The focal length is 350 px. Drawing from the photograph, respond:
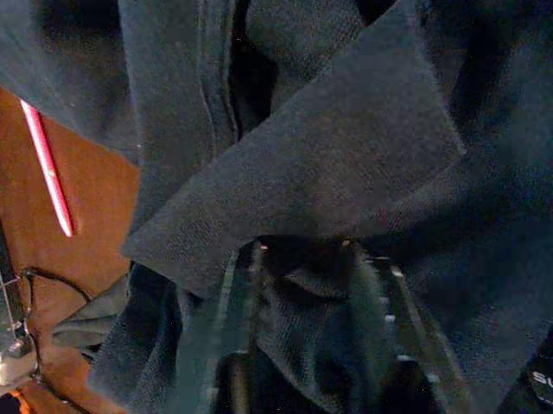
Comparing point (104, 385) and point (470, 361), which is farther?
point (104, 385)

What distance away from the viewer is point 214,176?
0.322 ft

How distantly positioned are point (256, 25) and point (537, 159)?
3.16 inches

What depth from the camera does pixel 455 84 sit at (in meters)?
0.092

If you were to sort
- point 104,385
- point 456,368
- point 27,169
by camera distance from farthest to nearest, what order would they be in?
point 27,169 > point 104,385 > point 456,368

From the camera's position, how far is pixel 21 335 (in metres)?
0.391

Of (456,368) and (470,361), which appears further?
(470,361)

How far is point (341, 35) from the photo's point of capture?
81 mm

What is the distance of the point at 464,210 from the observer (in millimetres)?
98

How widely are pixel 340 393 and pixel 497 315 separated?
0.157ft

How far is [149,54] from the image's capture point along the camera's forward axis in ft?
0.351

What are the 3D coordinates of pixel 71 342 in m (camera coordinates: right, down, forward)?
(-0.188, 0.124, 0.318)

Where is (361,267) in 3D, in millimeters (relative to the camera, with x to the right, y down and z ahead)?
(21, 16, 90)

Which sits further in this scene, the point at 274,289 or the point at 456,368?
the point at 274,289

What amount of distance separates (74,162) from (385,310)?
0.287 metres

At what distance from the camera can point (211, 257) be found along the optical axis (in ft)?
0.355

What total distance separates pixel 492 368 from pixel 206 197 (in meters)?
0.090

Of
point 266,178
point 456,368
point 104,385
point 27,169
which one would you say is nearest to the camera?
point 456,368

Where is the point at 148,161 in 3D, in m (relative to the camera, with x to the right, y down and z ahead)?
(-0.047, -0.016, 0.125)

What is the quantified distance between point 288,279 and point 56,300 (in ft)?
1.073

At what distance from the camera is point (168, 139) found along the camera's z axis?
0.119 metres

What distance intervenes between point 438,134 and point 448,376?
0.158 ft

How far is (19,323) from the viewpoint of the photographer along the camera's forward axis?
0.388m
